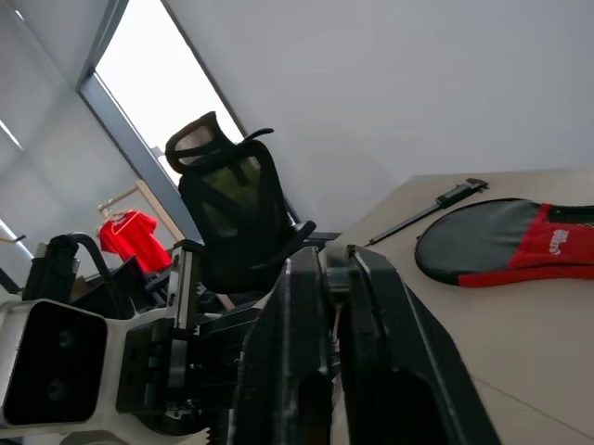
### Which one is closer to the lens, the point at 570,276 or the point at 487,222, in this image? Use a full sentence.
Of the point at 570,276 and the point at 487,222, nearest the camera position is the point at 570,276.

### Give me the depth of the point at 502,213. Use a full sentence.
Along the camera's viewing axis, the point at 502,213 is 50.9 cm out.

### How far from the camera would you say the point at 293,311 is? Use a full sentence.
The distance between the lens and the point at 293,311 is 6.7 cm.

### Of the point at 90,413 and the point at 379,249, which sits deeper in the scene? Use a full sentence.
Of the point at 90,413 and the point at 379,249, the one sitting further away is the point at 379,249.

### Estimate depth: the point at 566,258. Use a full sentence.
The camera is separated from the point at 566,258 by 38.7 cm.

